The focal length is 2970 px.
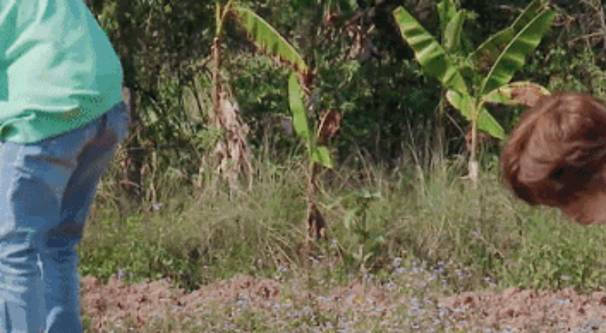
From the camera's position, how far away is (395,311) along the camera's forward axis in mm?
12224

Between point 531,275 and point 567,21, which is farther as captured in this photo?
point 567,21

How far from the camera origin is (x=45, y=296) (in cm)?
919

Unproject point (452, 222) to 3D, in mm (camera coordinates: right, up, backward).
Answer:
(736, -275, -14657)

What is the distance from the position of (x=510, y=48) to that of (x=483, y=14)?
94.2 inches

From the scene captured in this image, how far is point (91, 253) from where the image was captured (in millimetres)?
14696

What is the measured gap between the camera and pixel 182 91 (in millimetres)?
17655

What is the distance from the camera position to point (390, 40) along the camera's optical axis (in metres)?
18.3

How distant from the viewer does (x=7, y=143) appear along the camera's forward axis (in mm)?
8578

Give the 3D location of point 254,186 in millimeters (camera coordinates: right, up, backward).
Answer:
(-255, -105, -15807)

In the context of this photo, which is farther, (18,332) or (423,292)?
(423,292)

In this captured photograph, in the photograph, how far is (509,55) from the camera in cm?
1582

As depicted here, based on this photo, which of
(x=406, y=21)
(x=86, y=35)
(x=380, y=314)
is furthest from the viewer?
(x=406, y=21)

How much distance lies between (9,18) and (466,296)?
4.84m

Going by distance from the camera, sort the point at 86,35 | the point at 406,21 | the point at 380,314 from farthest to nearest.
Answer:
the point at 406,21
the point at 380,314
the point at 86,35

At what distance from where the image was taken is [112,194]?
54.2 ft

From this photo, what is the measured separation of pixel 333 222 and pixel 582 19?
3.45 meters

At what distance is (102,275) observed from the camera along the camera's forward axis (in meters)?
14.3

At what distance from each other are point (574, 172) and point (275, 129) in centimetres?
1222

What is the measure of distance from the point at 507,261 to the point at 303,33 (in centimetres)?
424

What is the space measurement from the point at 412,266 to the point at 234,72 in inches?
168

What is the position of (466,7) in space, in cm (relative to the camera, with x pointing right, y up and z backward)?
(99, 97, -1815)

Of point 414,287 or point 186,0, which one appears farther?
point 186,0
